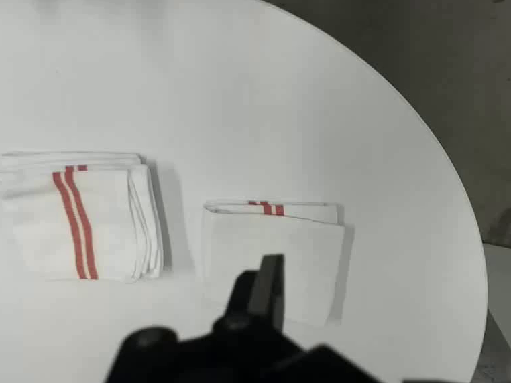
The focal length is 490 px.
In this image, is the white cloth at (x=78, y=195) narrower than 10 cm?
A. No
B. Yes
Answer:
A
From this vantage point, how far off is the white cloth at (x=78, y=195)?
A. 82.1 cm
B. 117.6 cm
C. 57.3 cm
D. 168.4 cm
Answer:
C
